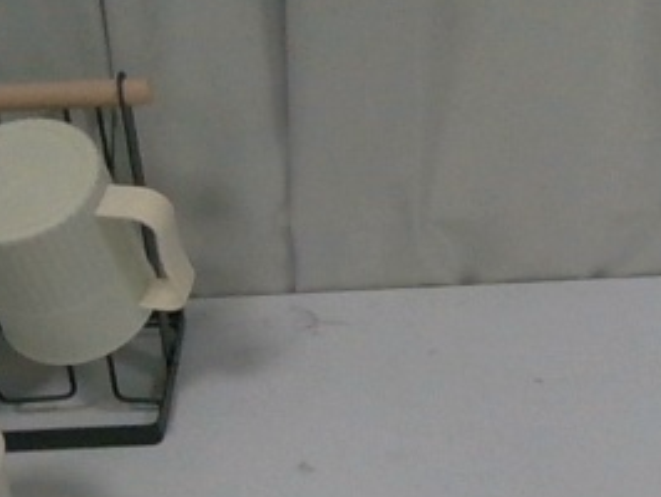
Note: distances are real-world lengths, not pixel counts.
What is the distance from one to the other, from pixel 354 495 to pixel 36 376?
0.199 metres

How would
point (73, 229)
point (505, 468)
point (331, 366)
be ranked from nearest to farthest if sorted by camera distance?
point (73, 229), point (505, 468), point (331, 366)

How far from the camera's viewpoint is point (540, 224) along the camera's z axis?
627 millimetres

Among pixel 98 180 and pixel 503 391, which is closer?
pixel 98 180

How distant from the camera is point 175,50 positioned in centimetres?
54.5

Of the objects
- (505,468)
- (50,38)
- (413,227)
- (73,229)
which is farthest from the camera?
(413,227)

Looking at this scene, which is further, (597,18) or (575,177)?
(575,177)

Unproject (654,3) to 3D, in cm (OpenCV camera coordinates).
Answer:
(17.8, -13.4, 54.1)

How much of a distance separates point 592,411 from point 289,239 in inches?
8.44

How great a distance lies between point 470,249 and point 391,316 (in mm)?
68

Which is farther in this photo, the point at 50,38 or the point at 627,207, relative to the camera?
the point at 627,207

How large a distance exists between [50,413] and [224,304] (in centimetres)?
14.6

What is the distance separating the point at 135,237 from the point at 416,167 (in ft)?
0.643

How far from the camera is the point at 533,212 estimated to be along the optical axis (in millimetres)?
621

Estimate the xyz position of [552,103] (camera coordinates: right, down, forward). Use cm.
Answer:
(12.9, -8.4, 57.5)

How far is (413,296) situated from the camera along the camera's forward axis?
2.132 feet

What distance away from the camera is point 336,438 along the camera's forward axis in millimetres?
522

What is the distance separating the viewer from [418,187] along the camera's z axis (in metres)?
0.606

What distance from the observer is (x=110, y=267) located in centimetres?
46.3

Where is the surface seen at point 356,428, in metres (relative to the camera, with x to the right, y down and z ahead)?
(0.014, 0.097, 0.529)

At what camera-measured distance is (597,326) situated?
60.8 cm

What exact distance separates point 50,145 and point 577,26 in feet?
0.949

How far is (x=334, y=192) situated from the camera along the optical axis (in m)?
0.607
